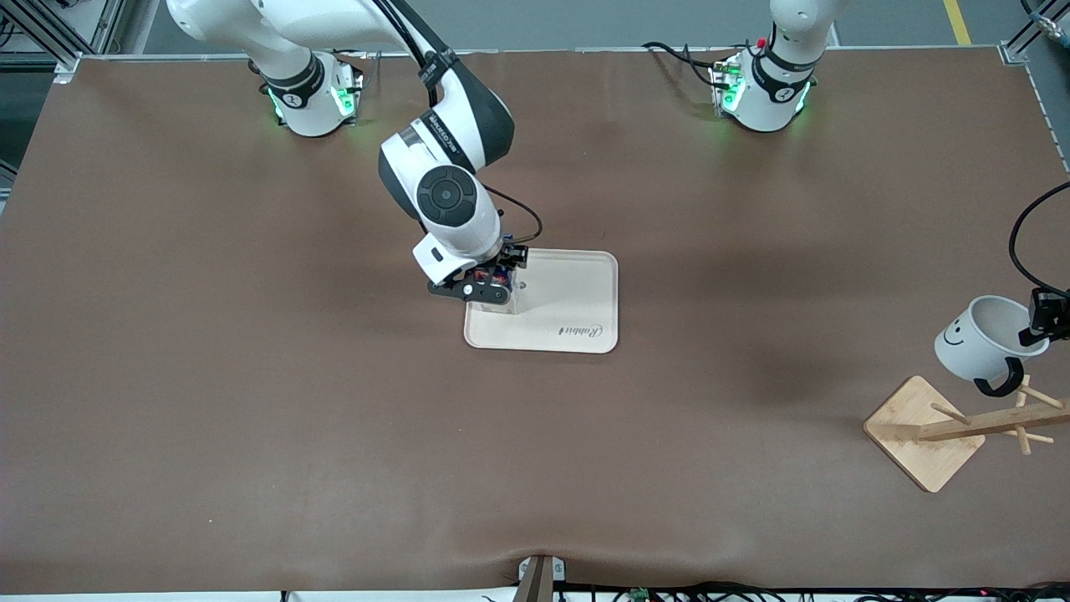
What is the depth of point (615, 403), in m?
1.054
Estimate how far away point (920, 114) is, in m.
1.286
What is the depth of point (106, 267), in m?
1.181
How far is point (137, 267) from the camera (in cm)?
117.8
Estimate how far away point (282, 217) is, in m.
1.217
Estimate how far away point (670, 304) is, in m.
1.120
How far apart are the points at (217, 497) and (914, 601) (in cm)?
123.3
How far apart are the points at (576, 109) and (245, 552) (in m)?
1.124
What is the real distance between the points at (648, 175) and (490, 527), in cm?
80.1
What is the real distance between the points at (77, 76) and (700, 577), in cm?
178.1
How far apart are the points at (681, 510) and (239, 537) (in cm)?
79.2
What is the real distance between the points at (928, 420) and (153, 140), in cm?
175.6
